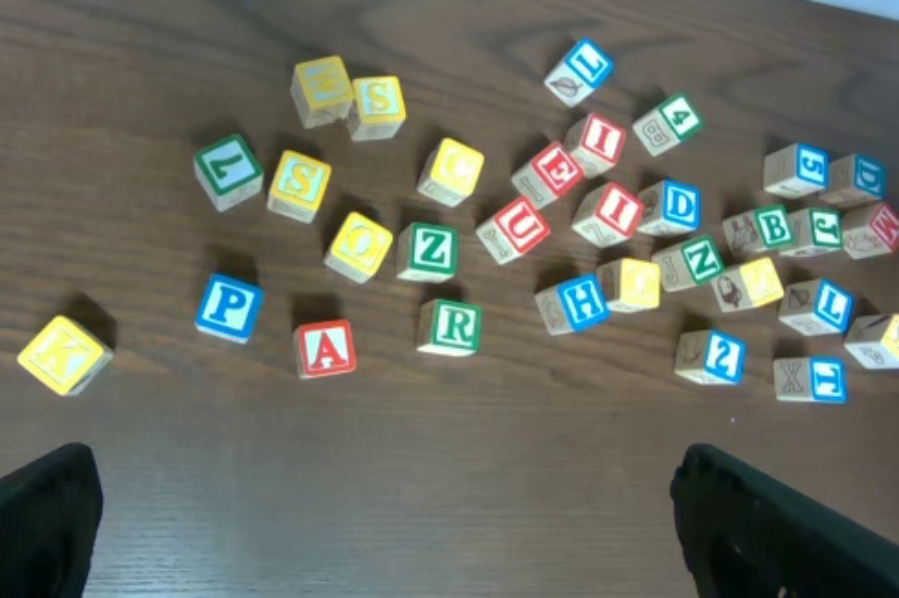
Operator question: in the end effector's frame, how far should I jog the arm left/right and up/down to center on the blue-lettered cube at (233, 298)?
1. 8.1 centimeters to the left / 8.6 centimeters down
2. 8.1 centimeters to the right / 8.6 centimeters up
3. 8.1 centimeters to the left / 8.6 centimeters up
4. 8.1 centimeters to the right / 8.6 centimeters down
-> 1.
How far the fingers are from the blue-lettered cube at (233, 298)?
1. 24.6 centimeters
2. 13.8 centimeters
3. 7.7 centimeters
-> 1.
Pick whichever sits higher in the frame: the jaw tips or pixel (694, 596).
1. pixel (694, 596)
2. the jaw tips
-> 2.
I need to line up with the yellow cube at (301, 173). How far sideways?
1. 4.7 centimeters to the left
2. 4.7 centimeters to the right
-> 1.
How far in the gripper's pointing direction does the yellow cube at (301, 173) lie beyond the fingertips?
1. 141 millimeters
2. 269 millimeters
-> 2.
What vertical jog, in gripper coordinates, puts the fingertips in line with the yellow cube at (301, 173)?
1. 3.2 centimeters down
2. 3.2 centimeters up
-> 1.
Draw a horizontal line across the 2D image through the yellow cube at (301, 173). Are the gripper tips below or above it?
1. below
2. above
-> 1.
